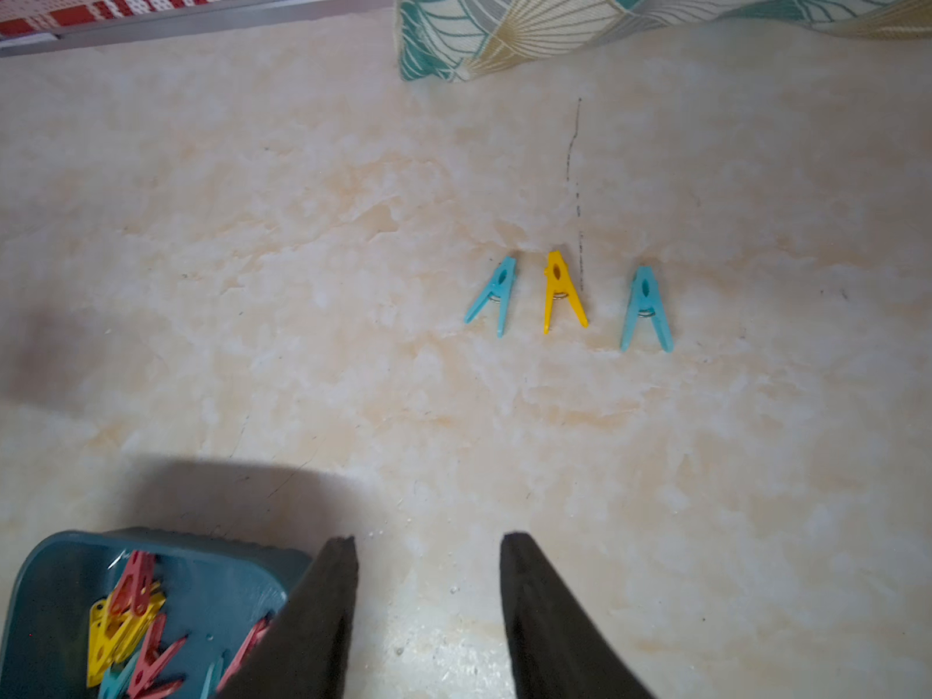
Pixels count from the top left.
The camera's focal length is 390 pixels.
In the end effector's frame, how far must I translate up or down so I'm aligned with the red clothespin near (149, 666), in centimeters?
down: 26.2 centimeters
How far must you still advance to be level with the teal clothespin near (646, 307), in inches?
7.2 inches
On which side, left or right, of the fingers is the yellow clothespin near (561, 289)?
right
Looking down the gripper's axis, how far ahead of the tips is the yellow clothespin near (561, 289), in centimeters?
20.3 centimeters
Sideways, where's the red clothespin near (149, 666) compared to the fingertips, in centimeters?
left: 21.7 centimeters
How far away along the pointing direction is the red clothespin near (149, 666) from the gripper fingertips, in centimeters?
10.7 centimeters
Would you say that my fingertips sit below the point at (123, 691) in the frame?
no
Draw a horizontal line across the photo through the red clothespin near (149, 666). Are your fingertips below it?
no
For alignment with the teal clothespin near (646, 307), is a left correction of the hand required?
no
